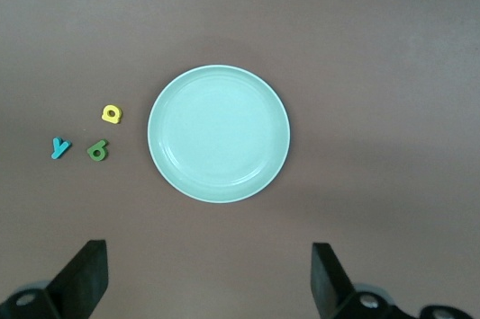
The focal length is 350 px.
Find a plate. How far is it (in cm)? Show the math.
Pixel: (218, 127)
Edge pixels: (148, 134), (289, 134)
Size in the image = 289 − 148 = 141 px
True size ≈ 19.7 cm
Distance from the camera = focal length × true size ÷ size in the image = 350 × 19.7 ÷ 141 = 48.9 cm
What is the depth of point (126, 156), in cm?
52.2
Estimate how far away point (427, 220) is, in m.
0.53
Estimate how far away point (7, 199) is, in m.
0.54
